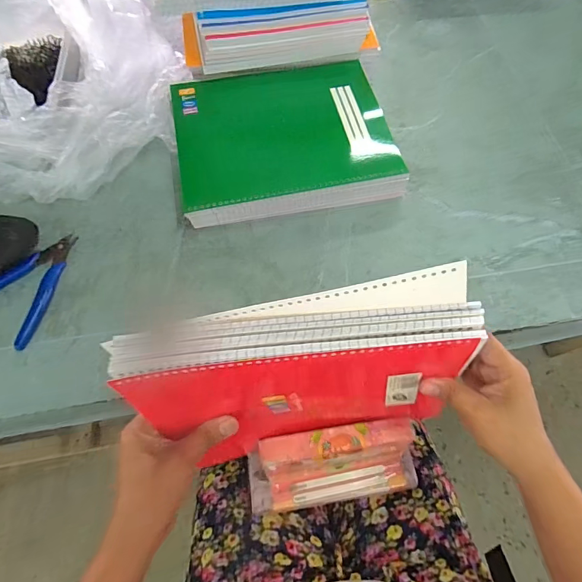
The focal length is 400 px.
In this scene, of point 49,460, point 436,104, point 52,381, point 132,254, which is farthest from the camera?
point 49,460

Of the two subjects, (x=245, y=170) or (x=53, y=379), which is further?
(x=245, y=170)

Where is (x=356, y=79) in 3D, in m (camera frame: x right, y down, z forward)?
(0.087, -0.278, 0.484)

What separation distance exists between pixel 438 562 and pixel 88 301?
0.453m

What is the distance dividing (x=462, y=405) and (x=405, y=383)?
0.045 meters

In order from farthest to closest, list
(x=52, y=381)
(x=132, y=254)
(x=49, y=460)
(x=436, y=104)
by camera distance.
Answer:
(x=49, y=460), (x=436, y=104), (x=132, y=254), (x=52, y=381)

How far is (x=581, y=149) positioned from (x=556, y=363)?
87.4 centimetres

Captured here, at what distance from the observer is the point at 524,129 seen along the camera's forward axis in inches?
19.78

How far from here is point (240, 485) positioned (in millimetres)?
492

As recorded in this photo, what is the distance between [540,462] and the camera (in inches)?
11.55

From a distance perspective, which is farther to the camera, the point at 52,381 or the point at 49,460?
the point at 49,460

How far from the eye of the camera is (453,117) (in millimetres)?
503

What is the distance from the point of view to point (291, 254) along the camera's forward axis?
43.9 cm

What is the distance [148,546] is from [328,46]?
0.549 meters

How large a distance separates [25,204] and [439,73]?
0.573 meters

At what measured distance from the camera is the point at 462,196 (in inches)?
18.12

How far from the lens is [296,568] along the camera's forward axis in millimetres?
454

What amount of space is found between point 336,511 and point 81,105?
0.562 meters

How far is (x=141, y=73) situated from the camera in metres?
0.496

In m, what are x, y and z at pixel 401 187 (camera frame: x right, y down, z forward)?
(0.133, -0.126, 0.453)

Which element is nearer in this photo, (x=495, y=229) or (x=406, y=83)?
(x=495, y=229)

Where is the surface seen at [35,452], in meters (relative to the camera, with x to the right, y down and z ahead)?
(-0.641, 0.396, 1.099)

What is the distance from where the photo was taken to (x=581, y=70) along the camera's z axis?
1.735 feet
